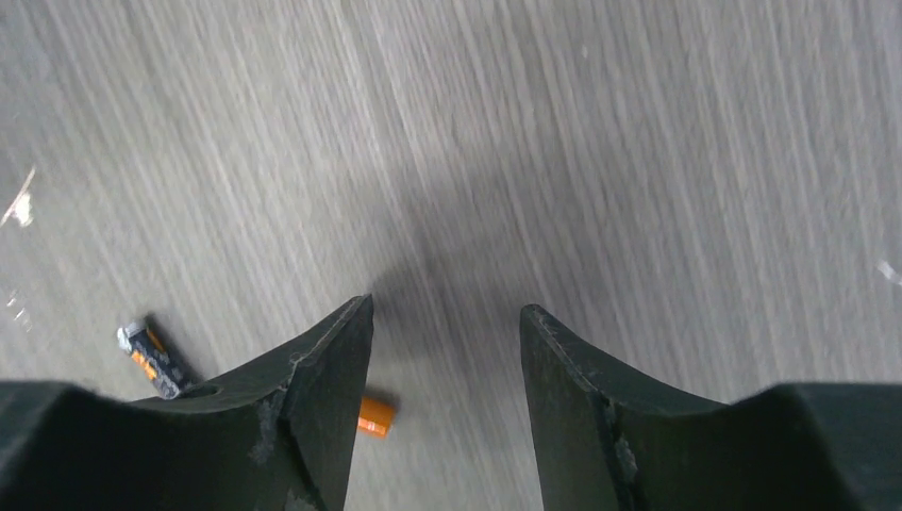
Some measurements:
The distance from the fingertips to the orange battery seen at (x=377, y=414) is 5 cm.
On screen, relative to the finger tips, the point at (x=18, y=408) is lower.
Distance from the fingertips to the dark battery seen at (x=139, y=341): 11 cm.
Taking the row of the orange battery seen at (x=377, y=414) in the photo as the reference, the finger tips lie above it.
